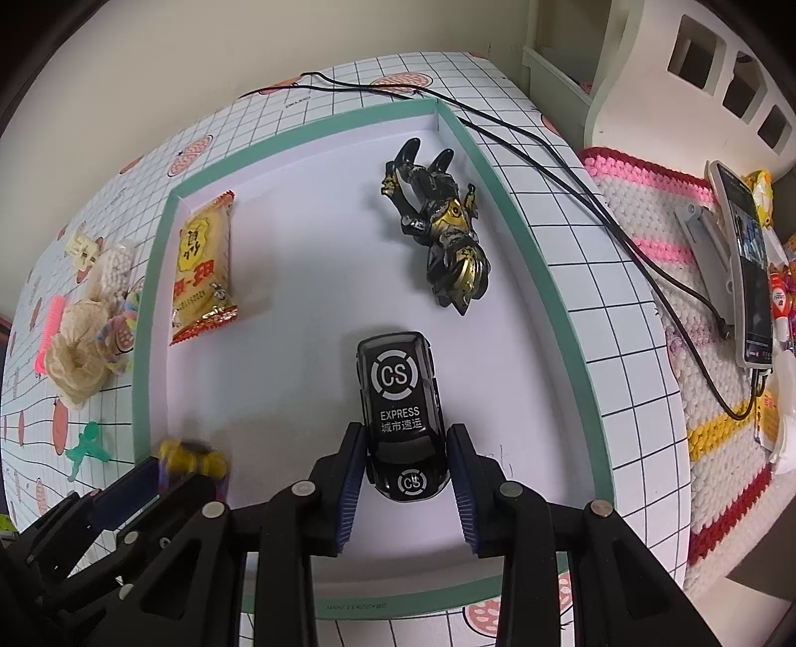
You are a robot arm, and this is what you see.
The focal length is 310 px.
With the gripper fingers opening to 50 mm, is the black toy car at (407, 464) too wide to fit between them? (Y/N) N
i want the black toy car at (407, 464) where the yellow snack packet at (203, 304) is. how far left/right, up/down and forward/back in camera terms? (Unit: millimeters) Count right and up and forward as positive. [-115, +69, +34]
